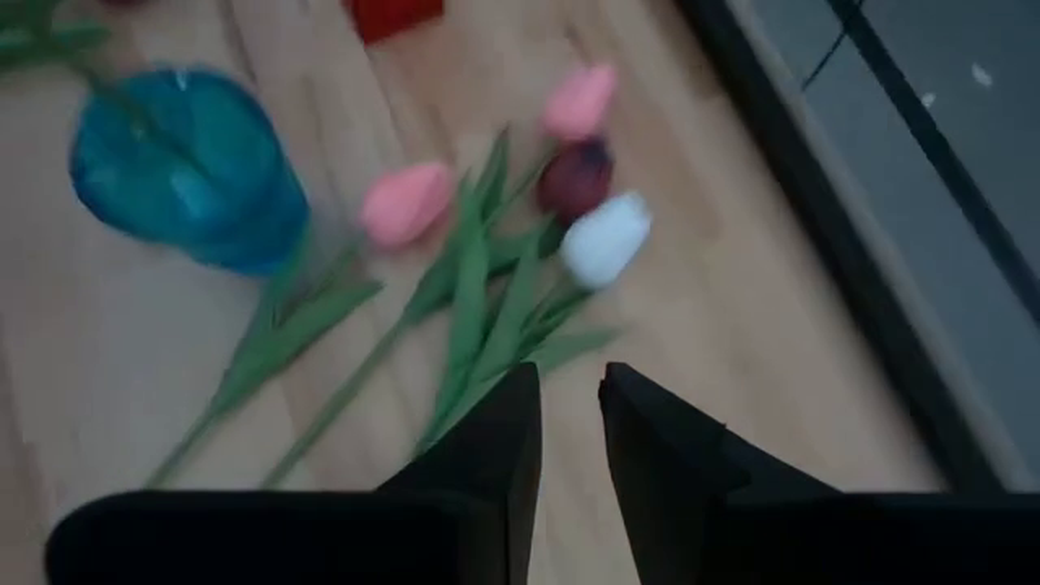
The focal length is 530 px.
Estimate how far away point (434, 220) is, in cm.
26.2
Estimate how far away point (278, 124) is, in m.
0.275
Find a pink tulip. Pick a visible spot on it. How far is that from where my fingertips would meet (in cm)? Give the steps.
Where the fingertips would meet: pixel (577, 385), depth ~ 10.9 cm
Pink tulip: pixel (410, 195), depth ~ 24.3 cm
Forward = object depth - fingertip depth = 24.3 - 10.9 = 13.4 cm
Right of the fingertips ~ -6.4 cm
Down from the fingertips ~ -6.4 cm
Straight-line distance = sqrt(forward**2 + right**2 + down**2) = sqrt(13.4**2 + (-6.4)**2 + (-6.4)**2) = 16.2 cm
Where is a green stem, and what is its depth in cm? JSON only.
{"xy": [351, 387], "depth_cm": 24.4}
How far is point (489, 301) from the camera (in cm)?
25.9
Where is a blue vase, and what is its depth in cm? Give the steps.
Pixel: (186, 181)
Edge pixels: (165, 243), (228, 80)
Size in pixels = sqrt((228 - 165)**2 + (243 - 80)**2) = 175 px
Actual size ~ 6.4 cm
Distance = focal length * actual size / size in pixels = 530 * 6.4 / 175 = 19.4 cm
